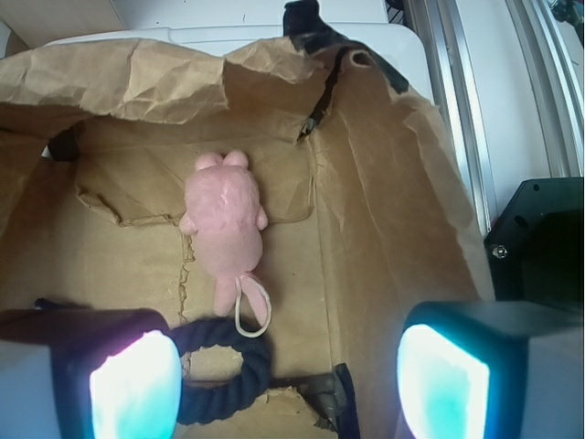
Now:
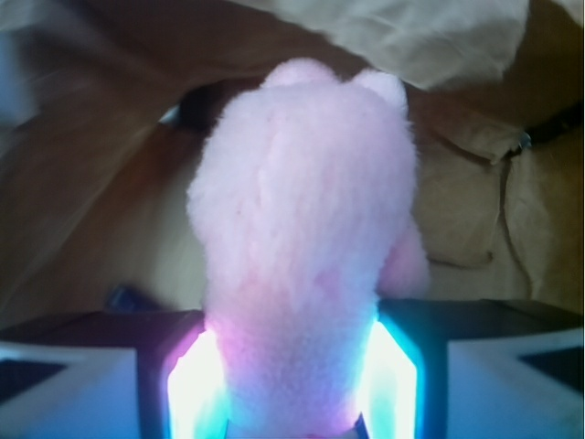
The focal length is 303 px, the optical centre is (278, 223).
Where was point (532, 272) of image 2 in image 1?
[338, 213]
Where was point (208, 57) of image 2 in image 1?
[53, 122]
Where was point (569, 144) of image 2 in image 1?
[329, 123]
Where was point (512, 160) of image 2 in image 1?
[305, 139]
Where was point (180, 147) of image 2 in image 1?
[59, 177]
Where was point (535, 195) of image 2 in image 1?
[327, 160]
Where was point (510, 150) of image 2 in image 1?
[301, 133]
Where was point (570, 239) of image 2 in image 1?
[349, 187]
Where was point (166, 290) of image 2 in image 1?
[79, 292]
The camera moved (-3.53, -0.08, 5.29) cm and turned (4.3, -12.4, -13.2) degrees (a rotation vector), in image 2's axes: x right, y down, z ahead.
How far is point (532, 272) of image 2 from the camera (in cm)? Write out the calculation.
Same point in image 1: (338, 213)
Lens distortion: too large to triangulate
Estimated depth: about 12.3 cm
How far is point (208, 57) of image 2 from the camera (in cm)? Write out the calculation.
Same point in image 1: (53, 122)
Lens distortion: too large to triangulate
Estimated depth: about 8.8 cm
